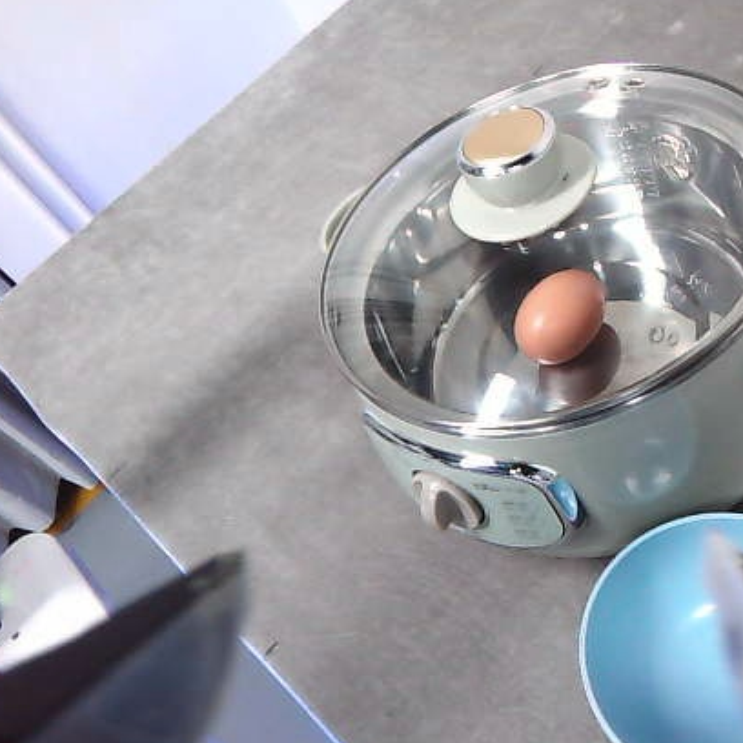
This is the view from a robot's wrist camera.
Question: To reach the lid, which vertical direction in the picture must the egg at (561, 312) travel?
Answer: up

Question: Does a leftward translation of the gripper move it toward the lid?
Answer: nope

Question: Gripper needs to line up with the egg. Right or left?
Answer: right

